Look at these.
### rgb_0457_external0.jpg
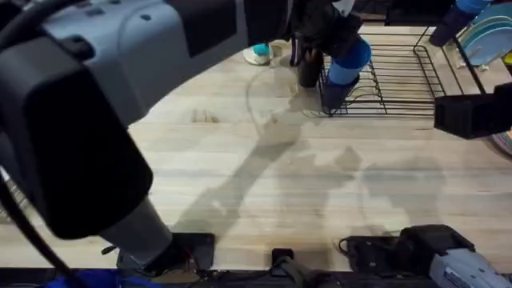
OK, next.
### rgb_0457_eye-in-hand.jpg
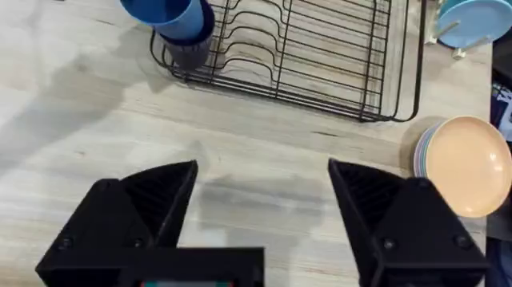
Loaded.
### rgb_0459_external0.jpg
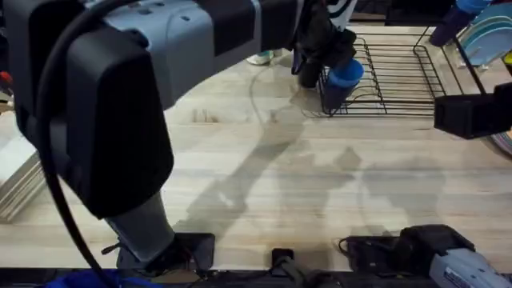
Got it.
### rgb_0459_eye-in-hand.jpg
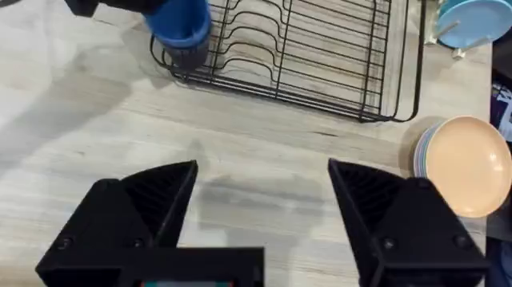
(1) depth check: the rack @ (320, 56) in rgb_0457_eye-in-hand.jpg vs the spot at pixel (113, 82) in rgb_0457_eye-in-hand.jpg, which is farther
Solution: the rack @ (320, 56) in rgb_0457_eye-in-hand.jpg
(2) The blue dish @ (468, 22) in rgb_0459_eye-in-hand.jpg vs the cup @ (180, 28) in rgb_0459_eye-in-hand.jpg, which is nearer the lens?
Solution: the cup
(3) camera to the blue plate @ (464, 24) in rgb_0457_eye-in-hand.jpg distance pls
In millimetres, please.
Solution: 534 millimeters
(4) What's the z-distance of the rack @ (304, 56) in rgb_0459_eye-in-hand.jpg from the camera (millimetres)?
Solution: 527 millimeters
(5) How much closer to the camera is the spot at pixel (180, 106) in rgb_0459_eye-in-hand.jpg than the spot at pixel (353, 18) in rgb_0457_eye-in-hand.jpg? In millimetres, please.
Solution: 85 millimeters
